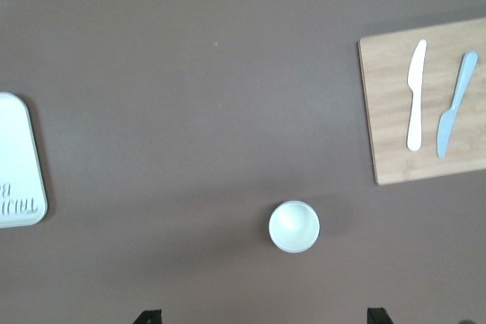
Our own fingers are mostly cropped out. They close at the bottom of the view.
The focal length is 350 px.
Moving forward 21 cm along where it's aimed, does the hand stay short of the white cup? Yep
left or right to line up w/ the white cup? Reply in plain English. I'm going with right.
